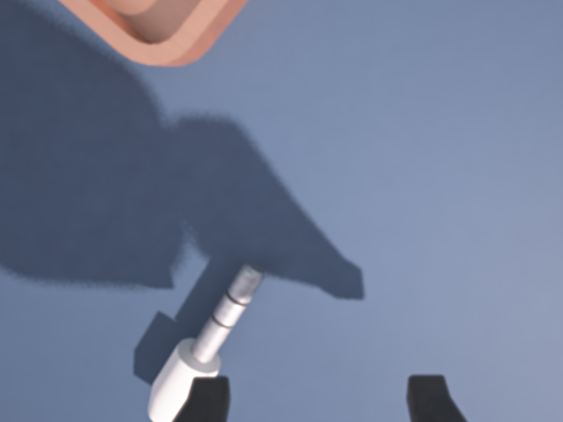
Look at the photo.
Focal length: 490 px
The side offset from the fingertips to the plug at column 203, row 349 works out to 3.0cm left.
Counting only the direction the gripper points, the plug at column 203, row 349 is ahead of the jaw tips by 1.6cm.
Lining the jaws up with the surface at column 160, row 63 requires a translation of 3.5cm left and 6.8cm up.
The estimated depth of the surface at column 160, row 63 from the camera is 10.8cm.
